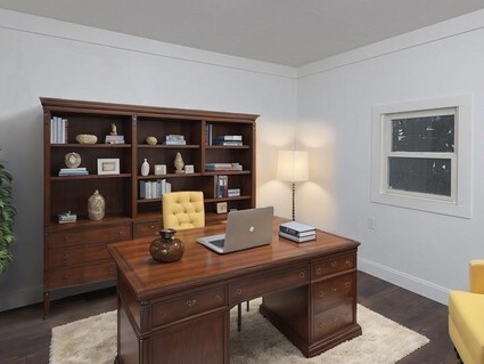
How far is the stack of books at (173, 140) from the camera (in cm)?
358.6
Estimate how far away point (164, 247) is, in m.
1.88
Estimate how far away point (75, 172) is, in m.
2.98
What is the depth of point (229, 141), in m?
3.94
